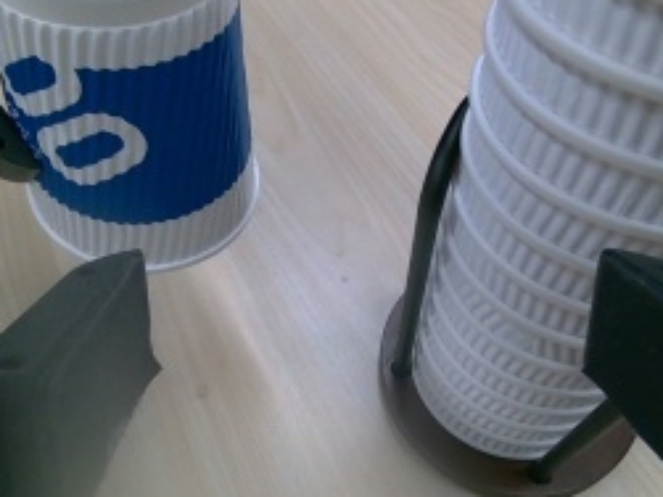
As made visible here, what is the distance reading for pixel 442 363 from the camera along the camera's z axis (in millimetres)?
202

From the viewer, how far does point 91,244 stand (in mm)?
170

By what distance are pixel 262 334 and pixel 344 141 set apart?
0.13m

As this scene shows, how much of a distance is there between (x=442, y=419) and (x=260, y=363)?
0.271 ft

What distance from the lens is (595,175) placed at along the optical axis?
0.368 feet

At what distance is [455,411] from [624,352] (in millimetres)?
131

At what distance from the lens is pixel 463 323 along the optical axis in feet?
0.57

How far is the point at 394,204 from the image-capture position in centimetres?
30.8

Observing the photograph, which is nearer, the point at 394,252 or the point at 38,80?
the point at 38,80

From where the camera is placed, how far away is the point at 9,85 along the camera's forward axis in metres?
0.14

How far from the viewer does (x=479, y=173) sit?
140mm

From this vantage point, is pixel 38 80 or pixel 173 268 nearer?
pixel 38 80

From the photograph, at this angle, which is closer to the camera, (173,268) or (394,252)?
(173,268)

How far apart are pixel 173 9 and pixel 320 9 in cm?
31.9

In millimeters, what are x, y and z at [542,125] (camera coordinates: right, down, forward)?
(41, -24, 112)

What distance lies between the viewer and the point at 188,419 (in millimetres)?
240

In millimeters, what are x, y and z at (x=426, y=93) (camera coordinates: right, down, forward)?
(59, -97, 361)

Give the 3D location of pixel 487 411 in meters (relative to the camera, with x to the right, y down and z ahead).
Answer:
(0.053, 0.055, 0.196)

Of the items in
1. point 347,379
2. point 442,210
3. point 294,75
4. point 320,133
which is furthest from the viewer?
point 294,75

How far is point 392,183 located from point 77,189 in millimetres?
194

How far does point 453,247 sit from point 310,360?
0.372 feet

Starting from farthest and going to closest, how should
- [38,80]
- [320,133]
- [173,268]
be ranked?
[320,133] > [173,268] > [38,80]

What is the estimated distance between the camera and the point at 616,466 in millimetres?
229
